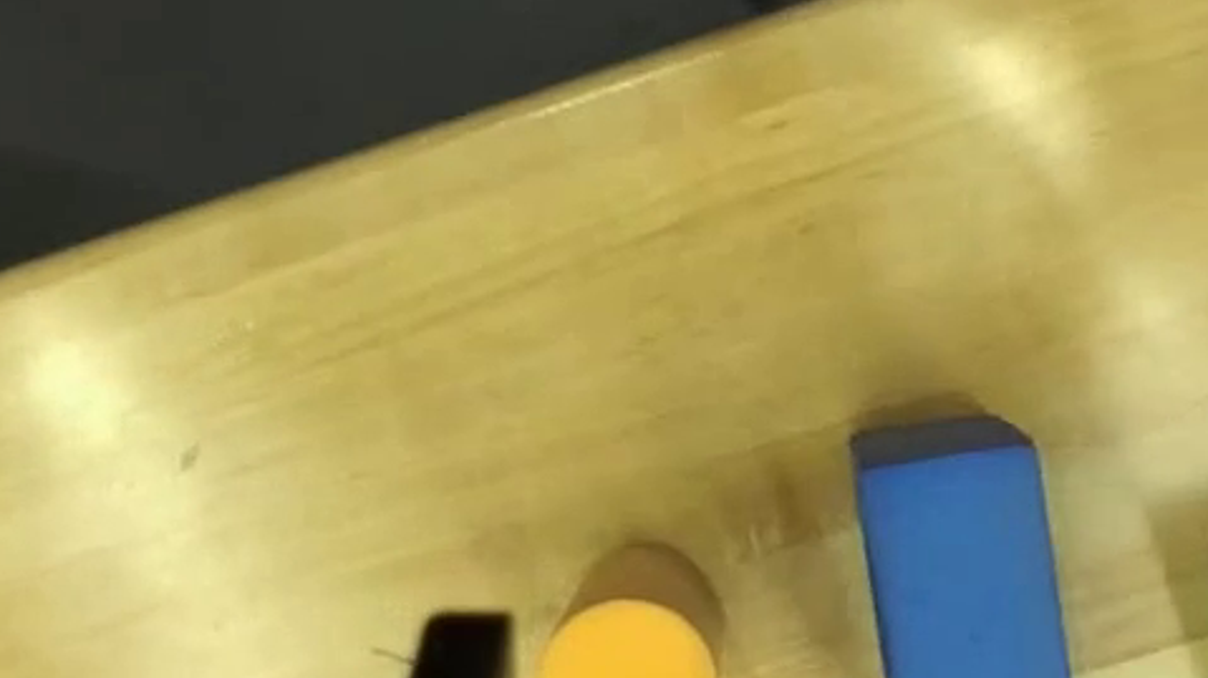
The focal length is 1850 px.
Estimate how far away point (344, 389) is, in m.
0.462
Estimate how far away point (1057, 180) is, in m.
0.448
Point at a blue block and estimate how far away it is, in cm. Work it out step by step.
Pixel: (949, 475)
Endpoints: (877, 624), (1057, 598)
Span in pixels = sqrt((1057 - 877)^2 + (624 - 598)^2) = 182 px
Actual span: about 3.7 cm
Distance = focal length * actual span / span in pixels = 1850 * 3.7 / 182 = 37.6 cm
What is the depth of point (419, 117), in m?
1.477
